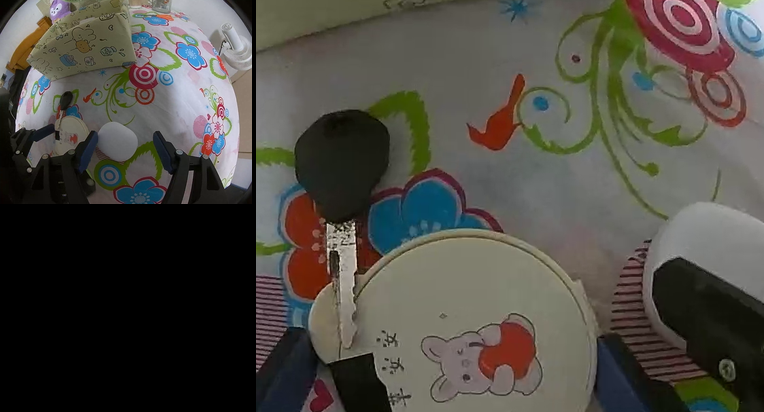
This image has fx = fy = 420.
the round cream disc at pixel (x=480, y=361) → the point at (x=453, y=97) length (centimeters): 8.4
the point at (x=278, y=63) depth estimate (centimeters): 13.1
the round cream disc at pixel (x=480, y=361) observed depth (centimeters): 10.5
